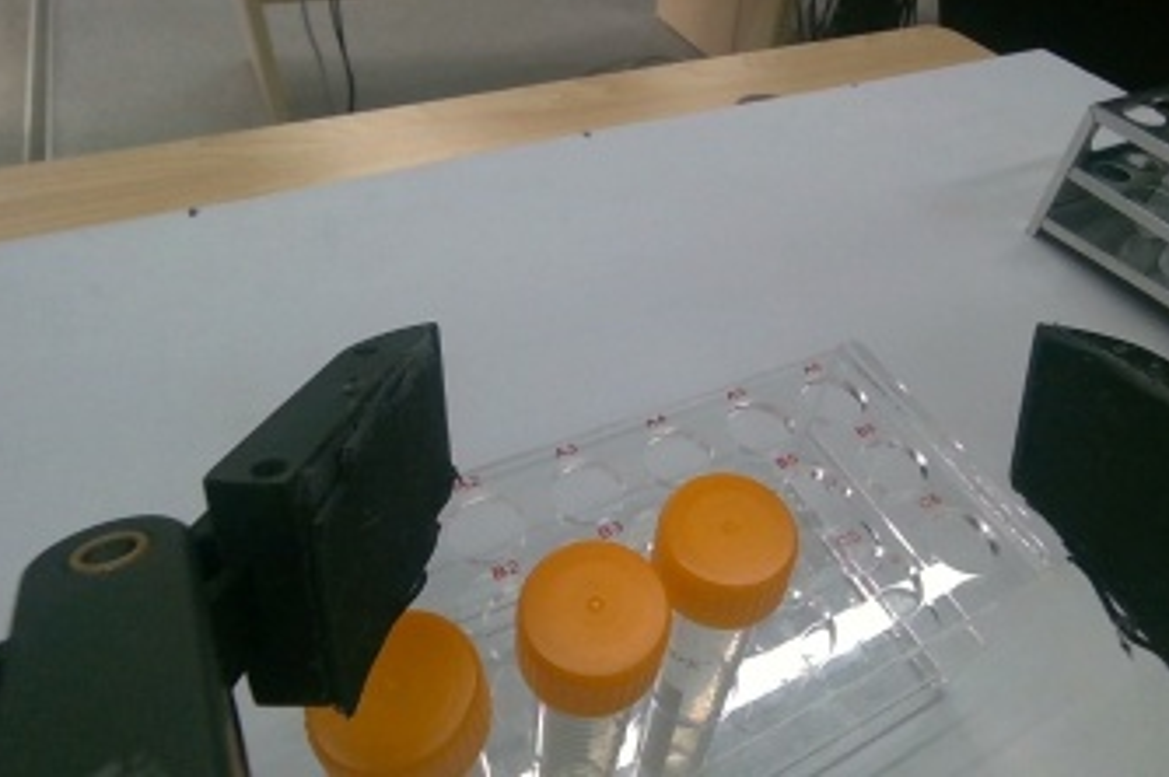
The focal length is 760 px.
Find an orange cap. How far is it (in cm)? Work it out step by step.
Position in the image: (729, 530)
Opposite edges: (706, 625), (743, 476)
Size in the image = √((743 − 706)² + (625 − 476)²) = 154 px
Physical size ≈ 2.2 cm
Depth = focal length × physical size / size in the image = 760 × 2.2 / 154 = 10.9 cm
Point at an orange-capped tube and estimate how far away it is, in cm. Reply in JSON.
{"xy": [414, 670], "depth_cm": 8.1}
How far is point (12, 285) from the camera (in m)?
0.30
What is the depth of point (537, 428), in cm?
27.5
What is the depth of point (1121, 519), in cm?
8.3
